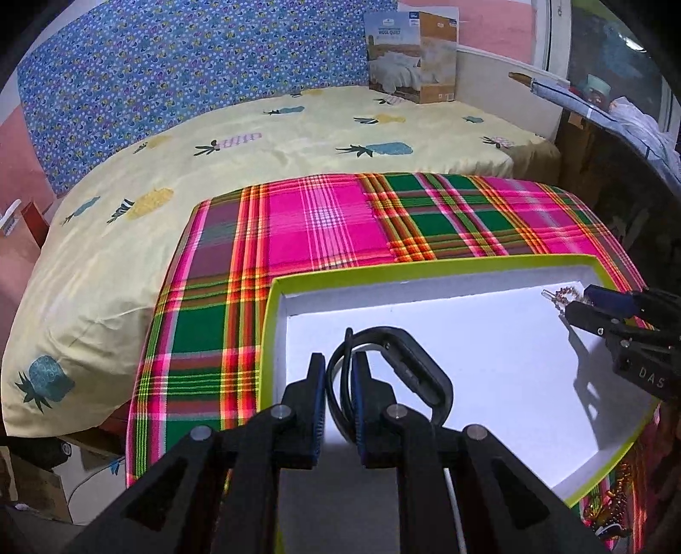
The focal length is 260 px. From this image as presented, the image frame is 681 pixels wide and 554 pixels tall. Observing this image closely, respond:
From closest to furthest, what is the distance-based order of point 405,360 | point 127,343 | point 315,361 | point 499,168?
point 315,361
point 405,360
point 127,343
point 499,168

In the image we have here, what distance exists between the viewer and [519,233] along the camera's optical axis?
0.706 ft

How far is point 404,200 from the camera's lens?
24.2 cm

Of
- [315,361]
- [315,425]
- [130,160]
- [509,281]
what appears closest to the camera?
[315,425]

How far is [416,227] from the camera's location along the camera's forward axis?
0.215 m

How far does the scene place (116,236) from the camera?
347 millimetres

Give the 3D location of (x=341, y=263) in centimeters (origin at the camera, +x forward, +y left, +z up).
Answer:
(19.1, -0.3, 2.1)

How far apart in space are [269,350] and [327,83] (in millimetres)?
1454

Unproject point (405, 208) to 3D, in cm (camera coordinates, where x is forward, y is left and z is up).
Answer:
(23.3, -6.5, 7.9)

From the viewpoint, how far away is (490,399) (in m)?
0.121

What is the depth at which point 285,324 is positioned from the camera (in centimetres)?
15.2

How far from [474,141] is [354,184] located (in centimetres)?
62.5

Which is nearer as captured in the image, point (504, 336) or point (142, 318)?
point (504, 336)

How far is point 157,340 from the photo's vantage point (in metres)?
0.147

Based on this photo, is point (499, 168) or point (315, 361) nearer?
point (315, 361)

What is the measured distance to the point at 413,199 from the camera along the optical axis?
0.798 ft

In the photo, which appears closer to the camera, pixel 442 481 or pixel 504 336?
pixel 442 481

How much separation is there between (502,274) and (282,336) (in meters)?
0.151

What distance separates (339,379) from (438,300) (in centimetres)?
8.5

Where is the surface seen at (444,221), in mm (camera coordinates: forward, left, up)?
(222, -99, 65)

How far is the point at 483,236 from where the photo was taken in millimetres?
211

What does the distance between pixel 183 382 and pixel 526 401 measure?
8.07 inches

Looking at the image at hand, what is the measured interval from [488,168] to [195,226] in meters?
0.635
